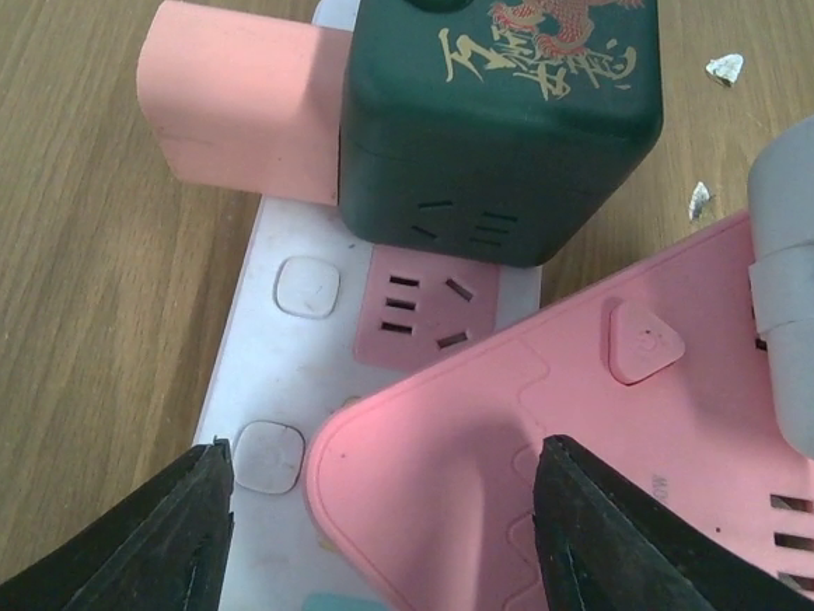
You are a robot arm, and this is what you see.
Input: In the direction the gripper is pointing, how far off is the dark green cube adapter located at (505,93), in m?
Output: About 0.025 m.
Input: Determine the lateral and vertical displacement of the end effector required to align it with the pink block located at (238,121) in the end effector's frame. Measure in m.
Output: 0.029 m left, then 0.053 m up.
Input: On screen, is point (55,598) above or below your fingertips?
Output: Below.
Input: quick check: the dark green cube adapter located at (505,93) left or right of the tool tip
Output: Right.
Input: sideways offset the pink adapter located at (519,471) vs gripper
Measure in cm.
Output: 2.5 cm right.
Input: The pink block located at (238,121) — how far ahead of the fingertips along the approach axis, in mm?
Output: About 44 mm.
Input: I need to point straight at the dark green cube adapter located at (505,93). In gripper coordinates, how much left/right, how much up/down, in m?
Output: 0.021 m right, then 0.061 m up.
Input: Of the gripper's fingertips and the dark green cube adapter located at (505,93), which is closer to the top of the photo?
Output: The dark green cube adapter located at (505,93).
